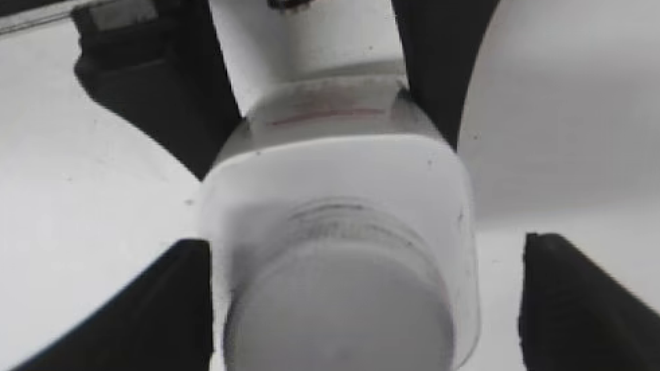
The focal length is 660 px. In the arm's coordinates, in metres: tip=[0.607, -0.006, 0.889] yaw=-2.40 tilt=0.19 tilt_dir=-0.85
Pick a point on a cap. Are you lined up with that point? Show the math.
Cap: at (342, 356)
Spot straight below the gripper: (370, 287)
Error right in the image ≈ -0.005 m
Error up in the image ≈ -0.004 m
Image right, in the arm's axes = (cos(yaw), sin(yaw)) = (cos(-2.40), sin(-2.40)) = (-0.737, -0.675)
Image up, in the arm's axes = (-sin(yaw), cos(yaw)) = (0.675, -0.737)
Move = error right · image right + error up · image up = -0.005 · (-0.737, -0.675) + (-0.004) · (0.675, -0.737) = (0.001, 0.006) m
Target = tip + move = (0.607, -0.006) + (0.001, 0.006) = (0.608, 0.000) m
Distance to move = √(0.001² + 0.006²) = 0.006 m
Lined up (within 0.02 m)? 0.006 < 0.02, so yes
